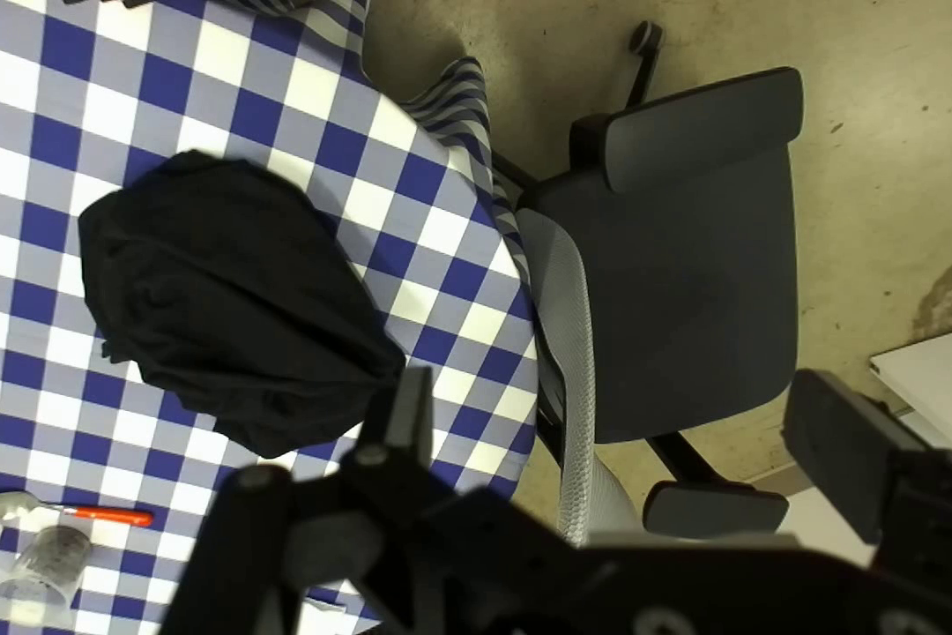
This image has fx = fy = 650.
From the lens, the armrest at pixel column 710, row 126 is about 32.4 inches away.
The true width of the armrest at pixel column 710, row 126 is 4.1 inches.
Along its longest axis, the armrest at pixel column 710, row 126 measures 10.8 inches.
